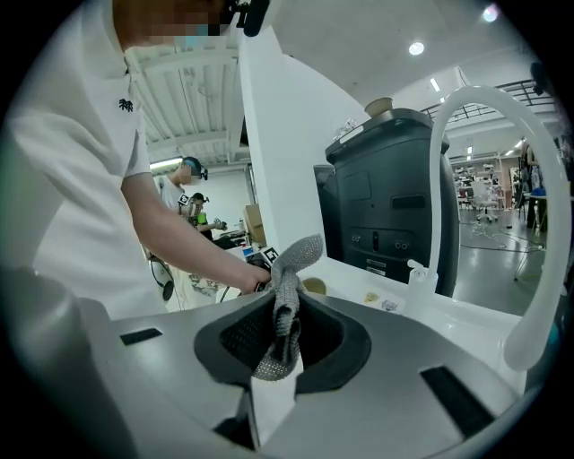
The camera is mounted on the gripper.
### Any idea how far the spot at (264, 134) is from the spot at (302, 146)? [cm]
~18.4 cm

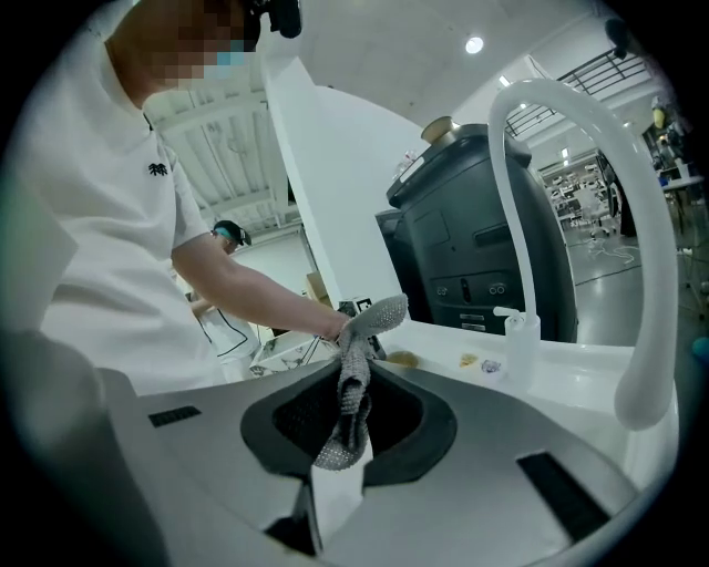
### Any idea how far the spot at (246, 187) is from the spot at (295, 227)? [cm]
~135.4 cm

